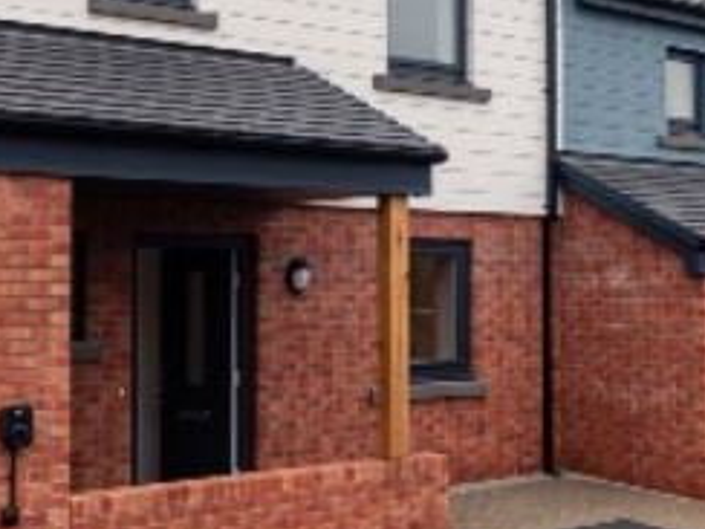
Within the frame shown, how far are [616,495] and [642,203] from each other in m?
3.03

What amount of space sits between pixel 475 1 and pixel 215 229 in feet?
13.1

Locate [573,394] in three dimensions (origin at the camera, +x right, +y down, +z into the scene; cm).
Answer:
(245, 144, 1368)

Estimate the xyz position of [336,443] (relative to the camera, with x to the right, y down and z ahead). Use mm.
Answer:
(-141, 1720, 12079)

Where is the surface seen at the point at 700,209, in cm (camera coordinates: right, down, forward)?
(377, -59, 1325)

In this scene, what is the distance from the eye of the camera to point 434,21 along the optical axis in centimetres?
1325

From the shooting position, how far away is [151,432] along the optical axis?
11.6 m

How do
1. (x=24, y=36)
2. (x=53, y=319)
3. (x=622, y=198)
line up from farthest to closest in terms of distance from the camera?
(x=622, y=198) > (x=24, y=36) > (x=53, y=319)

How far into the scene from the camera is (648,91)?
14901 millimetres

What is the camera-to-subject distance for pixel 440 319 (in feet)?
43.3

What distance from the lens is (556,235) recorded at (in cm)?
1388

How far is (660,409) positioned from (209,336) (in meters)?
4.67

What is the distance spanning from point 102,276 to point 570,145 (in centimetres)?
574

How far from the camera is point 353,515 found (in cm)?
973

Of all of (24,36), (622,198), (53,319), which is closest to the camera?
(53,319)

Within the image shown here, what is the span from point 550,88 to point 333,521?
627 centimetres

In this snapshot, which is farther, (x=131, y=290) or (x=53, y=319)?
(x=131, y=290)

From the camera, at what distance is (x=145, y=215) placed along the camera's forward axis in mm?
11193

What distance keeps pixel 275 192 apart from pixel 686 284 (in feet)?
14.2

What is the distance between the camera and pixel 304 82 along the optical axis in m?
11.4

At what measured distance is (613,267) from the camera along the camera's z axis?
1327 centimetres

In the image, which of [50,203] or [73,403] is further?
[73,403]

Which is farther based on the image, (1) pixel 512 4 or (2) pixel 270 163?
(1) pixel 512 4
